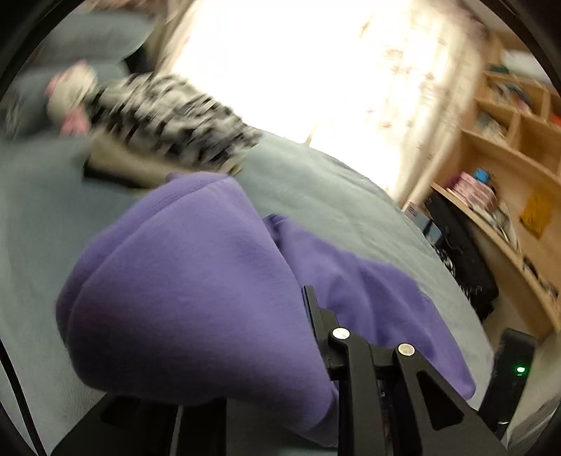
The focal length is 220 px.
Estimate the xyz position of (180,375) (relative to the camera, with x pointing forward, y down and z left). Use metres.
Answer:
(0.045, 0.037, 0.027)

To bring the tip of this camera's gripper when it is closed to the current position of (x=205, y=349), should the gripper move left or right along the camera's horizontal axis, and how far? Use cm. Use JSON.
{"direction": "left", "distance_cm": 1.9}

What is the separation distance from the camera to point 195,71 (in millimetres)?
907

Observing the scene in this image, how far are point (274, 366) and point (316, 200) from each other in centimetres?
50.7

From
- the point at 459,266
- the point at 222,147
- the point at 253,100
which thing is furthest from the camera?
the point at 253,100

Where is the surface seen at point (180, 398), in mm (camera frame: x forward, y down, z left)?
(45, 47, 29)

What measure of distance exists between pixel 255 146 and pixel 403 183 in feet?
3.368

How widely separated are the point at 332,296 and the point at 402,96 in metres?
1.416

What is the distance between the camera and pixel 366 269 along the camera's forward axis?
0.814 ft

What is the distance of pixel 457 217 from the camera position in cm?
91.6

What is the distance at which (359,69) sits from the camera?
0.903 meters

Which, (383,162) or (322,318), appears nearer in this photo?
(322,318)

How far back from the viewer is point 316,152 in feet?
3.510

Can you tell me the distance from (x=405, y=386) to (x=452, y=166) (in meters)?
1.591

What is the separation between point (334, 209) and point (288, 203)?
15.9cm

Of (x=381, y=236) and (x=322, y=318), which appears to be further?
(x=381, y=236)

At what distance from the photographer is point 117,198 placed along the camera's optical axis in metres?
0.240

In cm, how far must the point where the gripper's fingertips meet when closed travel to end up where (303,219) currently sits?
30.1

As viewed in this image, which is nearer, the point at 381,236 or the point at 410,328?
the point at 410,328

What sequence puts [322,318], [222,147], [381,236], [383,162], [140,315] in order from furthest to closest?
[383,162], [381,236], [222,147], [322,318], [140,315]

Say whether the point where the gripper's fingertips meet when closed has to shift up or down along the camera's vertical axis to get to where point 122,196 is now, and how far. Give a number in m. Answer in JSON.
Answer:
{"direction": "up", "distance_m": 0.093}

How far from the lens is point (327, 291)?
0.180m

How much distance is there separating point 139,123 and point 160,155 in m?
0.063

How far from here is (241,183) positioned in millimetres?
431

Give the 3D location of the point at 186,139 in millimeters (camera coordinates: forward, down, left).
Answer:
(260, -136, 130)

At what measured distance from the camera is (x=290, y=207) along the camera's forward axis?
0.436 metres

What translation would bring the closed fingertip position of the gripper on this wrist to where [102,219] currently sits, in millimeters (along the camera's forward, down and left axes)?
(67, -57, 215)
